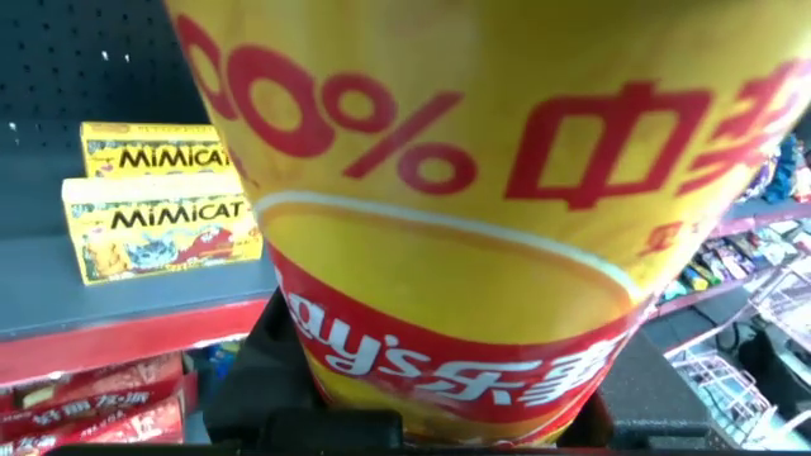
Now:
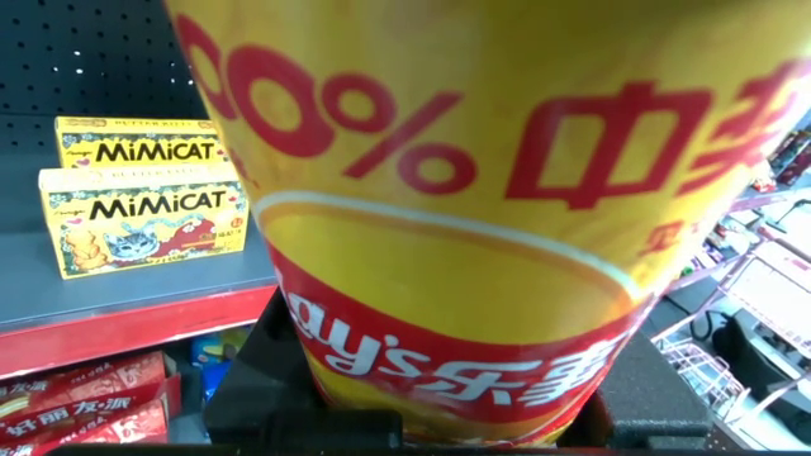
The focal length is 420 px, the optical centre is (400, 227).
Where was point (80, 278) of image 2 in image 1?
[101, 283]
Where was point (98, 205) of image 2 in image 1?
[118, 215]
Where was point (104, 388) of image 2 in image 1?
[124, 382]
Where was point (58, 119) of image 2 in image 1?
[84, 126]
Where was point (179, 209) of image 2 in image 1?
[197, 219]
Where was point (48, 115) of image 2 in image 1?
[75, 119]
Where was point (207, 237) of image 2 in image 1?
[224, 245]
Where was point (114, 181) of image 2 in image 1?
[134, 193]
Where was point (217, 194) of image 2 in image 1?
[235, 204]
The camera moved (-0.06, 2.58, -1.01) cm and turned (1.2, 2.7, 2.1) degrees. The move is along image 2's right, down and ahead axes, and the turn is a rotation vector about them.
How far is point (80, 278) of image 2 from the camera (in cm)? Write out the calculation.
Match in image 1: (101, 283)
Lens distortion: small
Corrected for the turn = (101, 283) rotated by (-1.2, -2.7, -2.1) degrees = (72, 306)
Disparity in y = 306 - 278 = 28 px
Pixels from centre = 306 - 227 = 79 px
Depth = (focal length × move down - pixels from centre × move ahead) / disparity = (420 × 2.58 - 79 × (-1.01)) / 28 = (1083.6 - (-79.79)) / 28 = 1163.39 / 28 = 41.5 cm
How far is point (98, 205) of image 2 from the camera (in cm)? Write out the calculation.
Match in image 1: (118, 215)
Lens distortion: small
Corrected for the turn = (118, 215) rotated by (-1.2, -2.7, -2.1) degrees = (88, 235)
Disparity in y = 235 - 205 = 30 px
Pixels from centre = 235 - 227 = 8 px
Depth = (focal length × move down - pixels from centre × move ahead) / disparity = (420 × 2.58 - 8 × (-1.01)) / 30 = (1083.6 - (-8.08)) / 30 = 1091.68 / 30 = 36.4 cm
